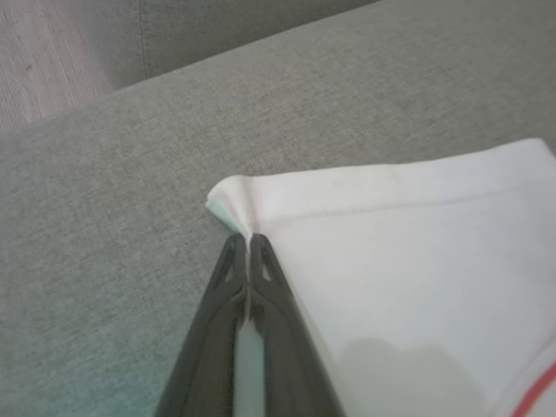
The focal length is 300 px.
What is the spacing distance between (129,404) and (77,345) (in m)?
0.025

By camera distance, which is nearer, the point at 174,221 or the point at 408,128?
the point at 174,221

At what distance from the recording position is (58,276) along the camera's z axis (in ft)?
0.300

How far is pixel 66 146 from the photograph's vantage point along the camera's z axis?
0.113 meters

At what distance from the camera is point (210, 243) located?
0.103 meters

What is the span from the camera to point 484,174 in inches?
5.14

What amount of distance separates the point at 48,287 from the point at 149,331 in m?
0.038

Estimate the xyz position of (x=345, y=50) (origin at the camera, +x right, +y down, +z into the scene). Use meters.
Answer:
(0.033, -0.079, 0.154)

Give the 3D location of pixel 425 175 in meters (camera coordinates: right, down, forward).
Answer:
(0.059, -0.013, 0.125)

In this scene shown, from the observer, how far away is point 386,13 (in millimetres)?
173

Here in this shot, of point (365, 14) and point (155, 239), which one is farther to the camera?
point (365, 14)

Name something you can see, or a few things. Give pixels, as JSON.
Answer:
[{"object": "white sleeve", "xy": [434, 249]}]

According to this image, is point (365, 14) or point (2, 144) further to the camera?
point (365, 14)

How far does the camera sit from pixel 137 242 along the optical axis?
0.100 metres

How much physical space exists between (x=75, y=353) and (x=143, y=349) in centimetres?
2.1

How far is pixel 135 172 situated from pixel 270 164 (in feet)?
0.174

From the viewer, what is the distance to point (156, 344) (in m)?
0.088

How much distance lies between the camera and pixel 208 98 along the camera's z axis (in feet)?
0.433
